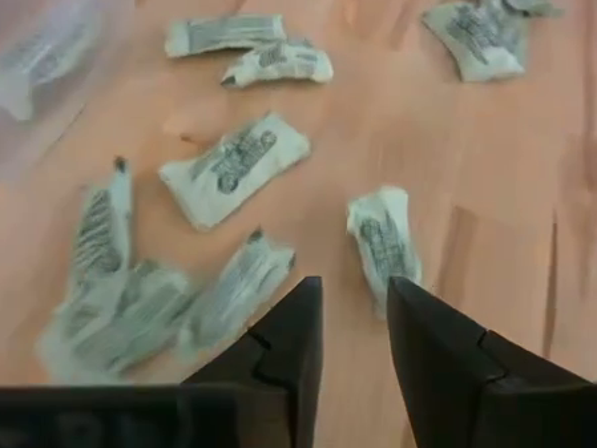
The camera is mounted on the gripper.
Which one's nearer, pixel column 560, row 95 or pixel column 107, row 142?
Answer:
pixel column 107, row 142
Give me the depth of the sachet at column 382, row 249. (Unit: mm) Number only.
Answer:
161
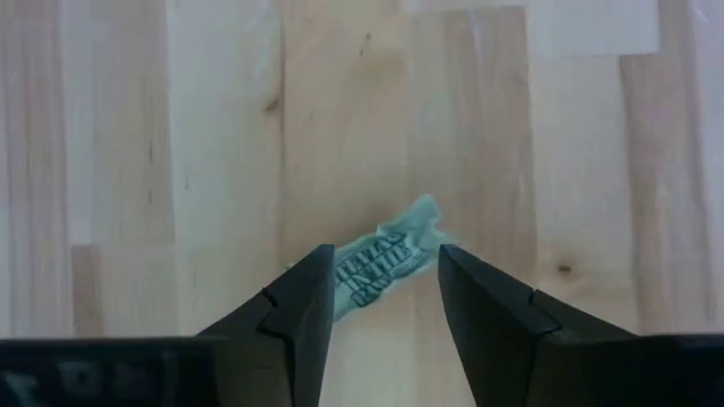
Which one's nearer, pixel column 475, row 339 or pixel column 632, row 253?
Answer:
pixel column 475, row 339
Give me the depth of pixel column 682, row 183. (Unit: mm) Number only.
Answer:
122
